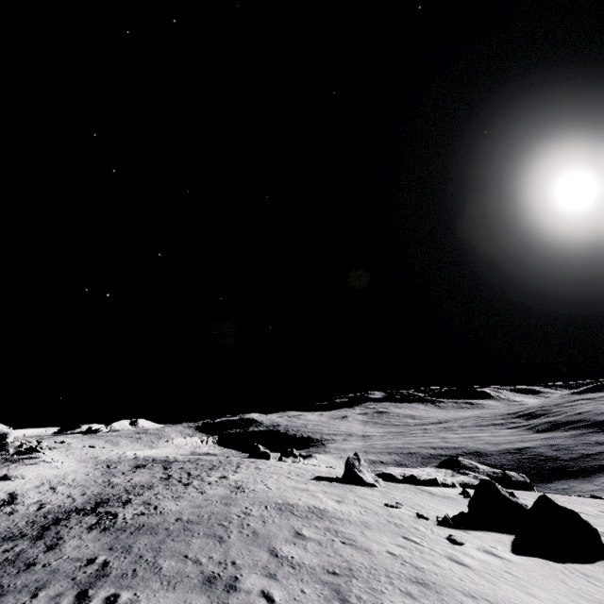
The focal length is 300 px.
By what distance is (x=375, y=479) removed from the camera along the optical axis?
2822 centimetres

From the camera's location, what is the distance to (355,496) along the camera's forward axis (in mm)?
21297

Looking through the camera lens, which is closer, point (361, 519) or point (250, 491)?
point (361, 519)

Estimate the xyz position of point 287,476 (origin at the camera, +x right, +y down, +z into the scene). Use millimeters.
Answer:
(-1308, 15567, 27000)

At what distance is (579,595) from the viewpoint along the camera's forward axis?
10.6 m

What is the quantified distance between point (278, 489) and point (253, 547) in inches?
393

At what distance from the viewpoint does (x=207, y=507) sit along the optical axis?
1736 centimetres

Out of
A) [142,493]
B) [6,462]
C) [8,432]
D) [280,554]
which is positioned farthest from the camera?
[8,432]

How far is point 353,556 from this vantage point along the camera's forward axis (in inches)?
448

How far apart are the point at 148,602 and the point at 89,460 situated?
43.3 m

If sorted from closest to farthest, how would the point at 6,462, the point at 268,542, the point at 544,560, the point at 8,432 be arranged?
the point at 268,542 → the point at 544,560 → the point at 6,462 → the point at 8,432

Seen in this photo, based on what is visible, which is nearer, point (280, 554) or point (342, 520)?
point (280, 554)

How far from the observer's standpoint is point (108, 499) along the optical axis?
854 inches

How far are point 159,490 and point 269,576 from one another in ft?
56.2

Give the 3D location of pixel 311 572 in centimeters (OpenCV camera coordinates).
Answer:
(33, 895, 999)

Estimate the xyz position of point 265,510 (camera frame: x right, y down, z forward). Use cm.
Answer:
(-199, 1140, 1655)

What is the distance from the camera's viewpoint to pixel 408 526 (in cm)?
1559

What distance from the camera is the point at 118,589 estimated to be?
9352 millimetres

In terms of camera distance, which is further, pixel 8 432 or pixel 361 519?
pixel 8 432

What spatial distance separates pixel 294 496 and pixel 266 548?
8275 millimetres

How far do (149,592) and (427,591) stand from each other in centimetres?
842

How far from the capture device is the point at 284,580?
31.1ft

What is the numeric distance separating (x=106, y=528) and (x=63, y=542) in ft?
5.69
